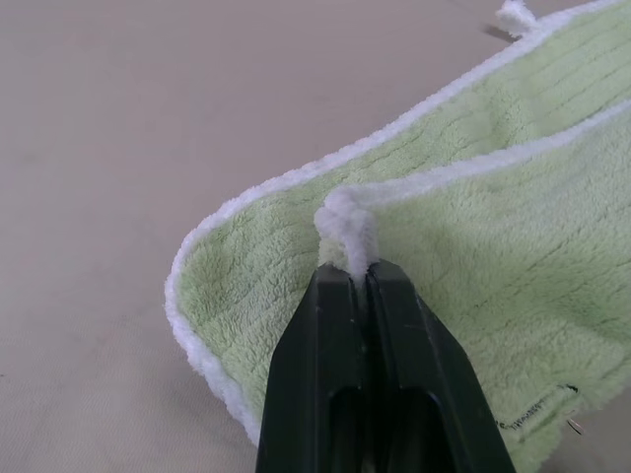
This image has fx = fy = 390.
closer to viewer the surface at (514,101) vs the surface at (315,316) ... surface at (315,316)
larger camera distance the surface at (594,52) or the surface at (355,286) ... surface at (594,52)
3D distance between the surface at (315,316) and the surface at (549,259) (mm) ... 68
lens-to-surface at (549,259) distance (mm) ... 100
direct distance the surface at (594,52)–the surface at (355,286) (mm) ... 157
the surface at (489,340)–the surface at (247,271) distance (mm) ... 61
